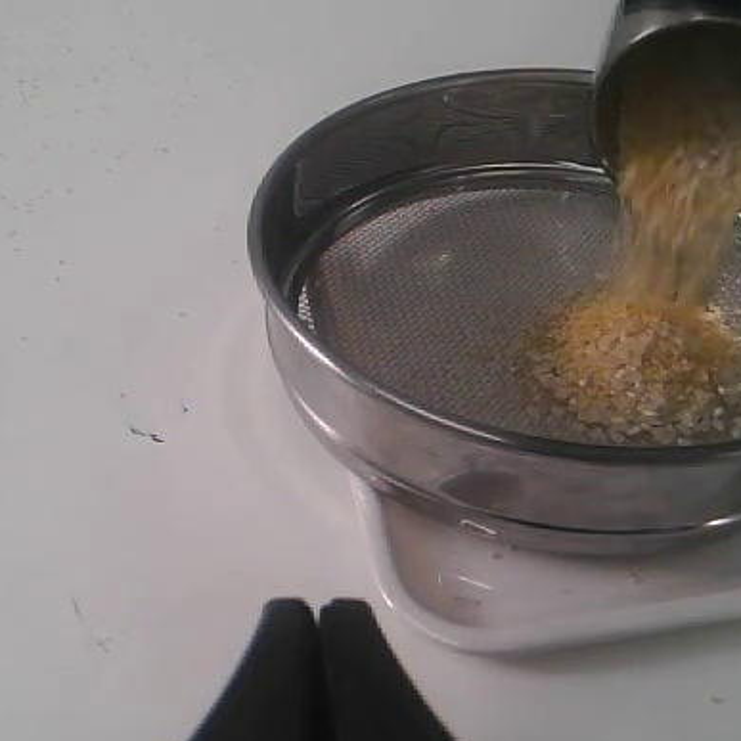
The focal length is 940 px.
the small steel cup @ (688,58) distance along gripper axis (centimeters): 17.1
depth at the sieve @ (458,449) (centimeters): 24.8
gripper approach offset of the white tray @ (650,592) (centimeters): 13.2
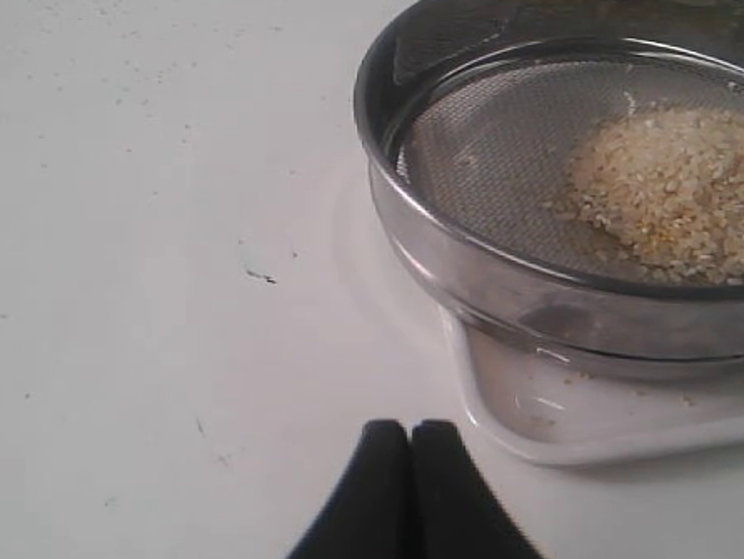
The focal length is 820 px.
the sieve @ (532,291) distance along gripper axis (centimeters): 13.0
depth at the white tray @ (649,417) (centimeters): 26.7
